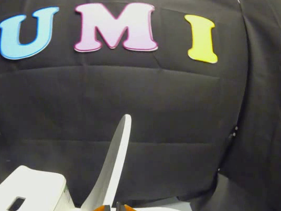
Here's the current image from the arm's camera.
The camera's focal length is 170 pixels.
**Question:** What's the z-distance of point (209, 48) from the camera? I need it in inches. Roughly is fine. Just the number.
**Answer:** 30

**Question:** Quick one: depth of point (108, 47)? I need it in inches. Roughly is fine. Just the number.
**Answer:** 28

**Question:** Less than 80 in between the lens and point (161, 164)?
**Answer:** yes

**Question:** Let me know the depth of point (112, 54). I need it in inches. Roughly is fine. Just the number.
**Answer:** 28

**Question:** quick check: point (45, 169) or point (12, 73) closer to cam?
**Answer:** point (12, 73)

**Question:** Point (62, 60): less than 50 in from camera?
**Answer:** yes

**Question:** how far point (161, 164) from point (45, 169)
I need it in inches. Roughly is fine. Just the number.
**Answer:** 25

